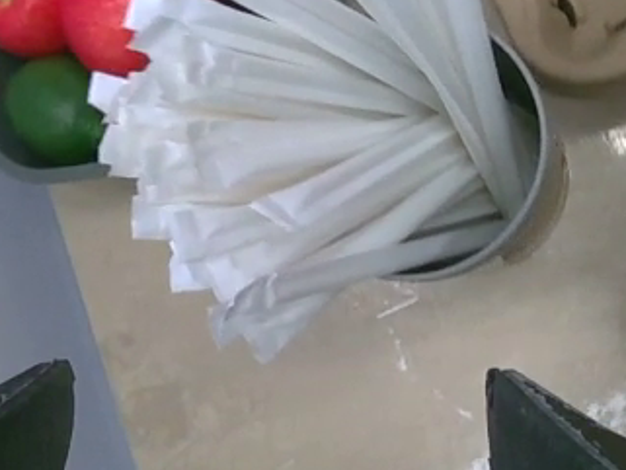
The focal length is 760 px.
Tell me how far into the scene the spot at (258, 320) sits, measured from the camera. 23.5 centimeters.
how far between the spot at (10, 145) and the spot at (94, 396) 17.6 centimeters.
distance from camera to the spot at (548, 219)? 38.0 centimeters.
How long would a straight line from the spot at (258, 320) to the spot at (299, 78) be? 8.9 centimeters.
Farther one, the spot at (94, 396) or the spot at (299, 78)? The spot at (94, 396).
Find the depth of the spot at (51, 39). 46.9 centimeters.
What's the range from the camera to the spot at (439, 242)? 29.7 centimeters.
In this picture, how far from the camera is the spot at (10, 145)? 47.2 centimeters.
